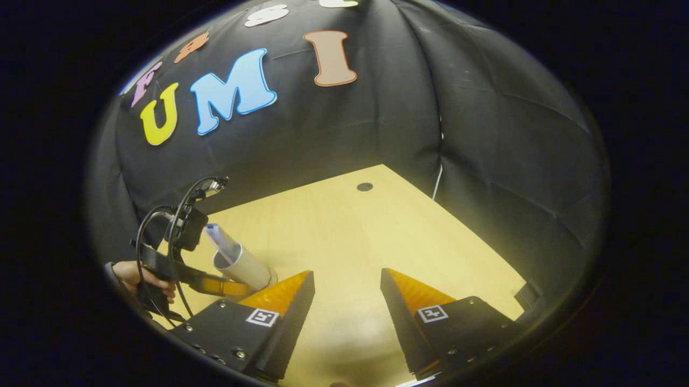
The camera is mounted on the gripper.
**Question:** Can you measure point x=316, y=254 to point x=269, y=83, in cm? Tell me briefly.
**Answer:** Roughly 60.2 cm in a straight line.

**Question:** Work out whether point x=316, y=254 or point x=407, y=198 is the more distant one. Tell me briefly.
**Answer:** point x=407, y=198

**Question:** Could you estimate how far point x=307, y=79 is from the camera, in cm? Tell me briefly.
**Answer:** Around 43.0 cm.

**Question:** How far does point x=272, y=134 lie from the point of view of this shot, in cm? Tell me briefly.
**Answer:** 51.8 cm or so.

